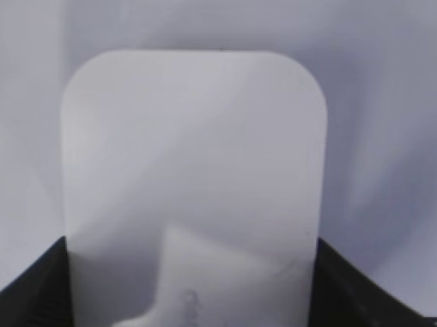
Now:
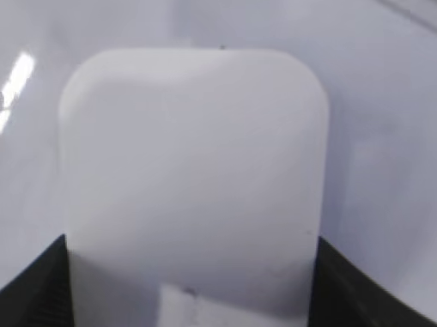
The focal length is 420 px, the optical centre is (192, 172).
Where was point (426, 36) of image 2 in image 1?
out of view
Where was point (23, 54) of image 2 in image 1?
out of view
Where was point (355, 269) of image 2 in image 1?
on the gripper
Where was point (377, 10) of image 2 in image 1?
out of view
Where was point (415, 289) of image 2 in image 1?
out of view
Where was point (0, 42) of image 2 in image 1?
out of view
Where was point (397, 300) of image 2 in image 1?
on the gripper
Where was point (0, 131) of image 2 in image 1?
out of view
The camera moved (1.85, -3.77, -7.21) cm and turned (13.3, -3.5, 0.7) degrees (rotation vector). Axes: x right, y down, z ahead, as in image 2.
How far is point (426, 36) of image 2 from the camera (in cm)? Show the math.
Match in image 1: out of view, so can't triangulate
Estimated depth ≈ 17.2 cm
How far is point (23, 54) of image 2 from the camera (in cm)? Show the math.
Match in image 1: out of view, so can't triangulate
Estimated depth ≈ 18.5 cm
